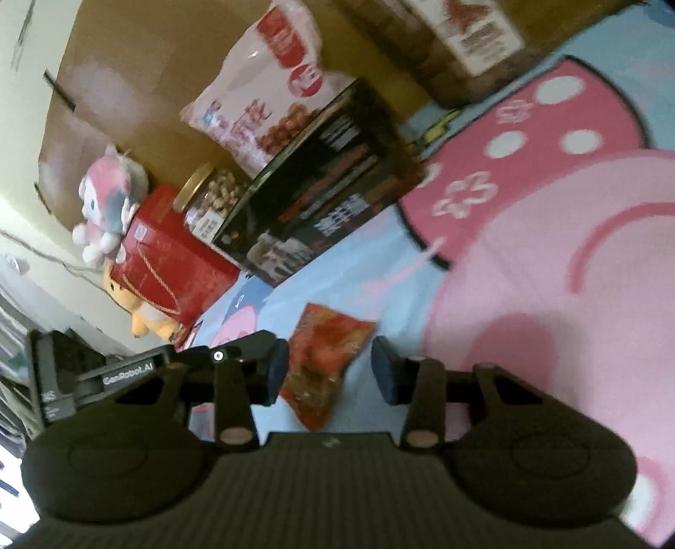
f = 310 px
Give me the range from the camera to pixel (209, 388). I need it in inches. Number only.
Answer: 3.2
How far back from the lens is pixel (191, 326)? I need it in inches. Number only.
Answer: 21.1
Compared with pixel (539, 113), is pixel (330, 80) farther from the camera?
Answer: Yes
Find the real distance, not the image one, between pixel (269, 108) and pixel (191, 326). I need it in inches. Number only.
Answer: 15.9
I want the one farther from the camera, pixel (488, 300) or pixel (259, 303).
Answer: pixel (259, 303)
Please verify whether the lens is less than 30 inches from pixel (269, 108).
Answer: Yes
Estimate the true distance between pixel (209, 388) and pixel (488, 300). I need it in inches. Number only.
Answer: 4.6
